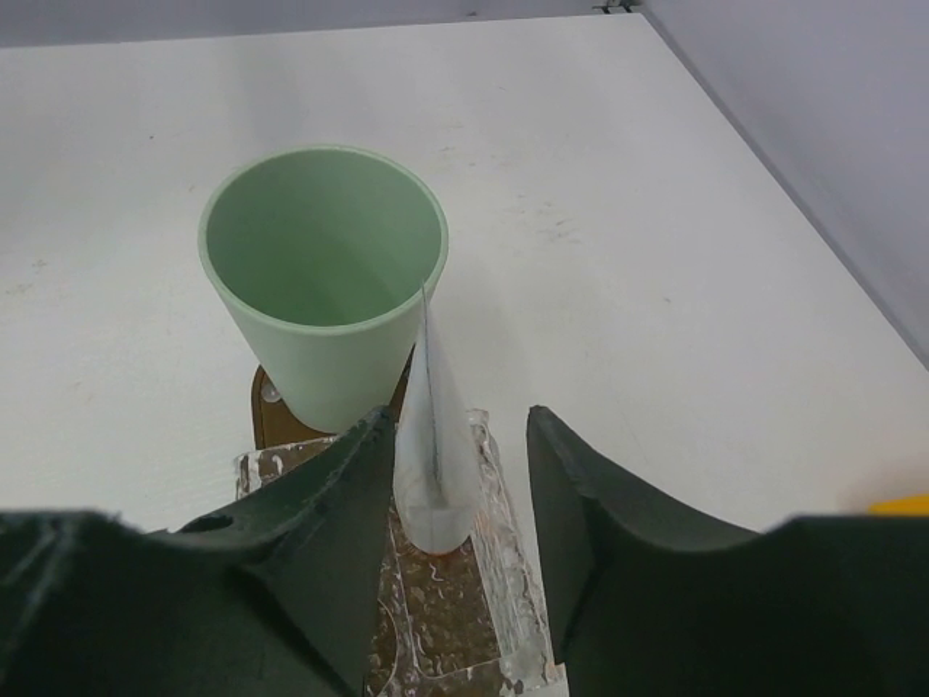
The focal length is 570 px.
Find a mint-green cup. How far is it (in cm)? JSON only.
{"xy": [324, 238], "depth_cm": 25.8}
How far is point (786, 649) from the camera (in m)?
0.037
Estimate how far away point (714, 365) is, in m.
0.394
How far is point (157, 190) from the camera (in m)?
0.390
